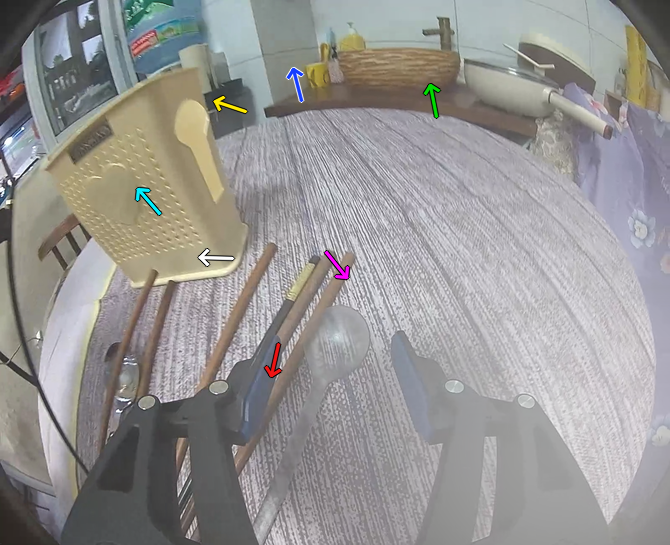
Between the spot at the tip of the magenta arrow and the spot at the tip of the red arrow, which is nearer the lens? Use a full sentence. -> Of the spot at the tip of the magenta arrow and the spot at the tip of the red arrow, the one nearer the lens is the spot at the tip of the red arrow.
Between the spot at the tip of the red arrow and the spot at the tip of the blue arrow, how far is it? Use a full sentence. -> The actual distance between the spot at the tip of the blue arrow and the spot at the tip of the red arrow is close to 1015 mm.
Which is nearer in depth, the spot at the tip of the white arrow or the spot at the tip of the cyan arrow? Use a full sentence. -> The spot at the tip of the white arrow and the spot at the tip of the cyan arrow differ in depth, and the closer of them is the spot at the tip of the cyan arrow.
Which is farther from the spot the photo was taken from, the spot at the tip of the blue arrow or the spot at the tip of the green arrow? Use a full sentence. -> Of the spot at the tip of the blue arrow and the spot at the tip of the green arrow, the camera is farther from the spot at the tip of the blue arrow.
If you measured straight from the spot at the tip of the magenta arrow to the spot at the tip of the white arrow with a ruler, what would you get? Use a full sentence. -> A string stretched from the spot at the tip of the magenta arrow to the spot at the tip of the white arrow would measure 112 mm.
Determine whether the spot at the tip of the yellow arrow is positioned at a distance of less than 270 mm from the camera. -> no
